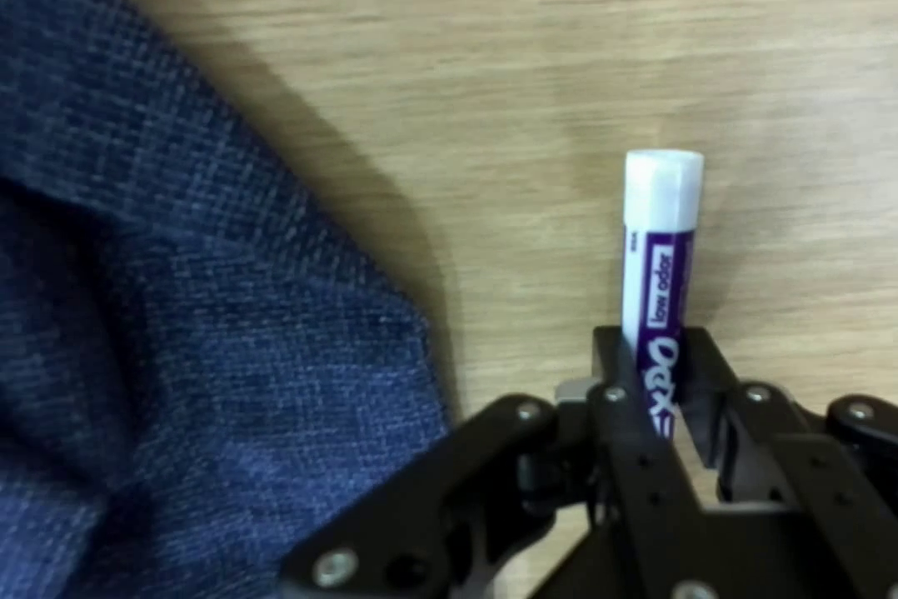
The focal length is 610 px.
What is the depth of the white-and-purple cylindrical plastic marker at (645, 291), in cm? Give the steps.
Physical size ≈ 1.6 cm
Opposite edges: (622, 290), (686, 294)
Apparent size = √((686 − 622)² + (294 − 290)²) = 64 px
Depth = focal length × physical size / apparent size = 610 × 1.6 / 64 = 15.2 cm
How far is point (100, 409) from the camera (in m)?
0.17
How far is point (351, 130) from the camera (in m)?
0.16
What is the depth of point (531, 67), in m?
0.16
